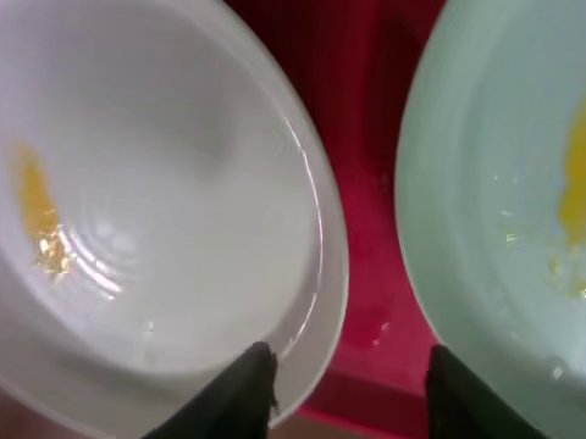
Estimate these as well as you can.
Question: How far laterally do the gripper fingers have to travel to be aligned with the white plate at 128,101? No need to be exact.
Answer: left by 7 centimetres

Question: With 3 centimetres more along my pointing direction, would I still be short of the white plate at 128,101? Yes or no?
Answer: yes

